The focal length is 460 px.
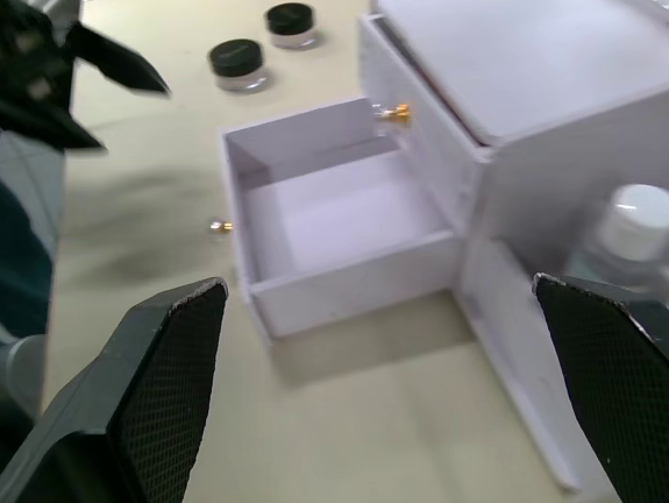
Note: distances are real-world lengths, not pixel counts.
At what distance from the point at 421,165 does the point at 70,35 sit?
0.801ft

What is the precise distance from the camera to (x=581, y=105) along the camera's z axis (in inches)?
7.47

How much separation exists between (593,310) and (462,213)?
0.136m

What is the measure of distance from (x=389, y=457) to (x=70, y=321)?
211mm

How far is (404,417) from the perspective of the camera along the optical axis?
23.2 cm

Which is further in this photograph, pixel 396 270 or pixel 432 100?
pixel 396 270

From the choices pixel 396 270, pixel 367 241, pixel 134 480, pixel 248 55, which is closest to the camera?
pixel 134 480

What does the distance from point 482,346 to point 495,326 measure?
20mm

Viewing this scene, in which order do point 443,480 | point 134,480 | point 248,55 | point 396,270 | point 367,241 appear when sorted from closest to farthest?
point 134,480, point 443,480, point 396,270, point 367,241, point 248,55

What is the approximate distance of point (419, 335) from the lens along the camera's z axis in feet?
0.857

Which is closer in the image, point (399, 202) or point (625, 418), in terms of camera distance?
point (625, 418)

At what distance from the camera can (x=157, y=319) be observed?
0.232 ft

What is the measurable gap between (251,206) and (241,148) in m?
0.041

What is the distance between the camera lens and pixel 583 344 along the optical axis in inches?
3.27

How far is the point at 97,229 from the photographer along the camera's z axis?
336mm

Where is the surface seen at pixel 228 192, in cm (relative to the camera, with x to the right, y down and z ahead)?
(-6.2, -3.5, 27.1)

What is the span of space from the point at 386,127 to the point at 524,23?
0.295 ft

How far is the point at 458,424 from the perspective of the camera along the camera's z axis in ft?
0.747

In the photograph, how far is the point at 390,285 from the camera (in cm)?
25.4

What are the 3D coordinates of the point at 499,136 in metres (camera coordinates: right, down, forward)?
(0.067, -0.046, 0.183)

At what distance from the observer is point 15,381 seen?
0.377 meters

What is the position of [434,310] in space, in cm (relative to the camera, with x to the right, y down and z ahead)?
(6.0, 3.5, 27.2)

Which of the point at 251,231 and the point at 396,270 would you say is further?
the point at 251,231
